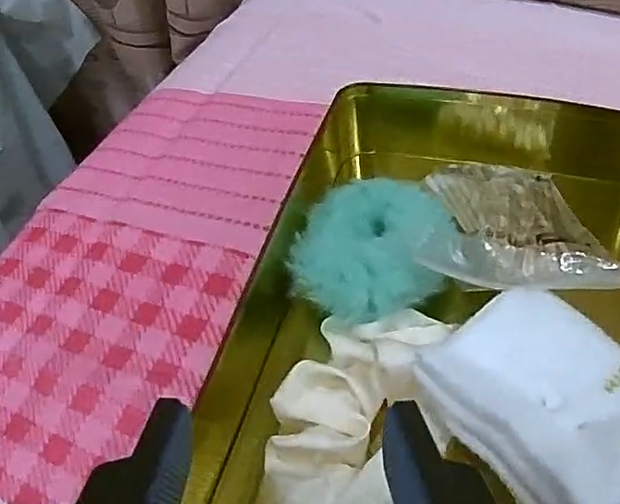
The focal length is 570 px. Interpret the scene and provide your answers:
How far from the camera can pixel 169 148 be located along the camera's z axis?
13.89 inches

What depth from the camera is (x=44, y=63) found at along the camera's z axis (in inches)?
29.58

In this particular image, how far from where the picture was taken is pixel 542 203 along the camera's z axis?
25.0cm

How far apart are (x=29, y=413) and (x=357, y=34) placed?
1.173 feet

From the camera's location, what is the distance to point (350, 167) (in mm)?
302

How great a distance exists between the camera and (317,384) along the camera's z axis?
199 mm

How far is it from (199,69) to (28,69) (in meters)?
0.495

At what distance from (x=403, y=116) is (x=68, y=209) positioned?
8.12 inches

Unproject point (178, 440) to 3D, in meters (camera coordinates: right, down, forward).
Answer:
(-0.026, 0.037, 0.107)

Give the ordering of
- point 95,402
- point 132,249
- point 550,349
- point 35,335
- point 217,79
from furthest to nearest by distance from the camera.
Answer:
1. point 217,79
2. point 132,249
3. point 35,335
4. point 95,402
5. point 550,349

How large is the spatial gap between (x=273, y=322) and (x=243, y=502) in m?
0.071

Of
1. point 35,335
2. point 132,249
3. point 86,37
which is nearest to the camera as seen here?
point 35,335

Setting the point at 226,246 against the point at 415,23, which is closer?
the point at 226,246

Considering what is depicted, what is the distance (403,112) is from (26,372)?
233mm

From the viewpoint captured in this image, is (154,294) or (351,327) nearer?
(351,327)

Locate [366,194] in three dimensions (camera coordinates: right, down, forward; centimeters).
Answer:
(2.6, -2.7, 26.0)

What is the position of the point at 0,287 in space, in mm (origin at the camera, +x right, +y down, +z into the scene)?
(-175, 20, 288)

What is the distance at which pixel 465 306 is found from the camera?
232 mm

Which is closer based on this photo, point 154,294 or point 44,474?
point 44,474

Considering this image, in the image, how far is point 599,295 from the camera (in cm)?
23.9

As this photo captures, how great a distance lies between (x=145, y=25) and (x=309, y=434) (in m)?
0.499

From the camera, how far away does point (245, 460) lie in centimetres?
20.2

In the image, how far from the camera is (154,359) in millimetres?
248
